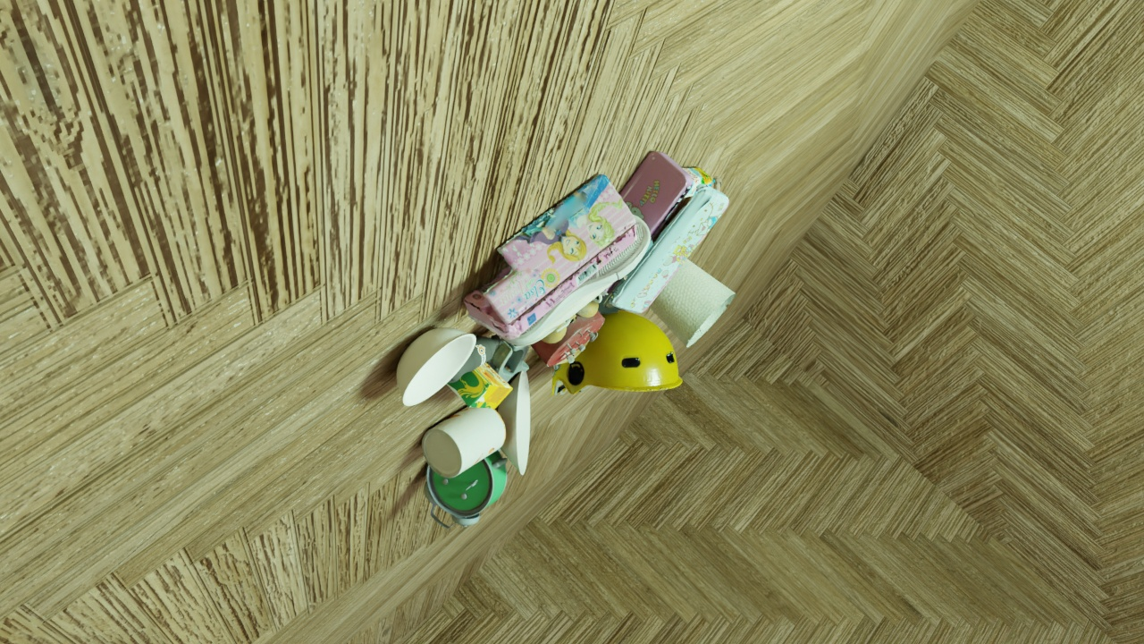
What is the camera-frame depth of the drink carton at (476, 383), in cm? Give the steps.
Edges: (466, 372), (498, 406)
Real size across the view ≈ 6.4 cm
Size in the image = √((498 - 466)² + (406 - 372)²) = 47 px
Focal length ≈ 820 px
Distance from the camera = focal length × real size / size in the image = 820 × 6.4 / 47 = 111.7 cm
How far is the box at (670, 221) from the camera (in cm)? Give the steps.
Edges: (703, 176), (606, 305)
Real size across the view ≈ 22.2 cm
Size in the image = √((703 - 606)² + (305 - 176)²) = 161 px
Distance from the camera = focal length × real size / size in the image = 820 × 22.2 / 161 = 113.1 cm
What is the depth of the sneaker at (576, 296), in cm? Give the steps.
Edges: (520, 347), (647, 229)
Real size across the view ≈ 23.0 cm
Size in the image = √((647 - 520)² + (347 - 229)²) = 173 px
Distance from the camera = focal length × real size / size in the image = 820 × 23.0 / 173 = 109.0 cm
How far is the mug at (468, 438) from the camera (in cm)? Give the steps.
Edges: (426, 462), (500, 416)
Real size across the view ≈ 13.3 cm
Size in the image = √((500 - 426)² + (462 - 416)²) = 87 px
Distance from the camera = focal length × real size / size in the image = 820 × 13.3 / 87 = 125.4 cm
